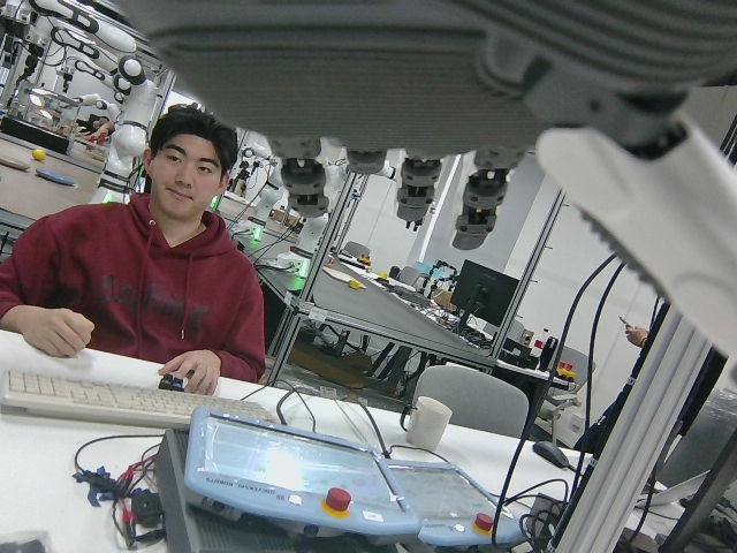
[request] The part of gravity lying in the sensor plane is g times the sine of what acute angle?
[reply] 84 deg.
